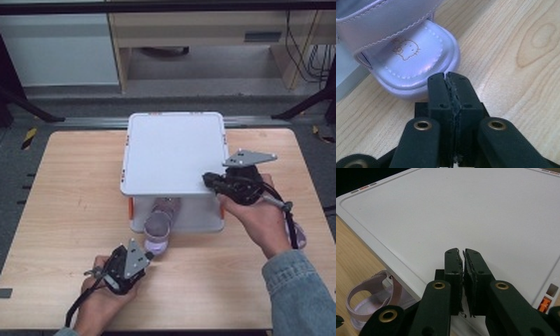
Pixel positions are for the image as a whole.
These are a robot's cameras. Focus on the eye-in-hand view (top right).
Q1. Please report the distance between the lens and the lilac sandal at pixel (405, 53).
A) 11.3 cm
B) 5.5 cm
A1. A

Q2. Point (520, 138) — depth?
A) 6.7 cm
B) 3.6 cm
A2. A

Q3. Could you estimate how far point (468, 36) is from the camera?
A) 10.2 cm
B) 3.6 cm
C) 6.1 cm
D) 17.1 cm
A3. D

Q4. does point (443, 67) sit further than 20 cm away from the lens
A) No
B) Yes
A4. A

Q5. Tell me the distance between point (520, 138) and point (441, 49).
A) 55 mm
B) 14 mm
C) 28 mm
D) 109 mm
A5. A

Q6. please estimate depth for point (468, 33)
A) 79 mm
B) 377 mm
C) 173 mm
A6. C

